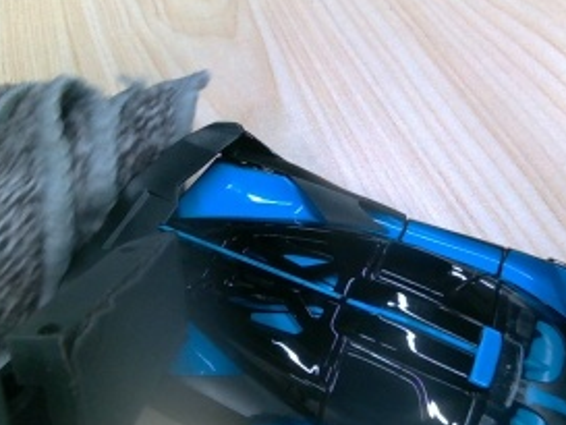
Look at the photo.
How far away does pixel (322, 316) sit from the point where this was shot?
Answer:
8.9 cm
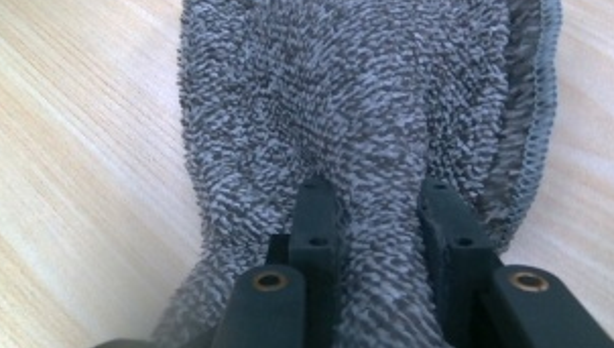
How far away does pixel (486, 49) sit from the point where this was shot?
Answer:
11.0 cm
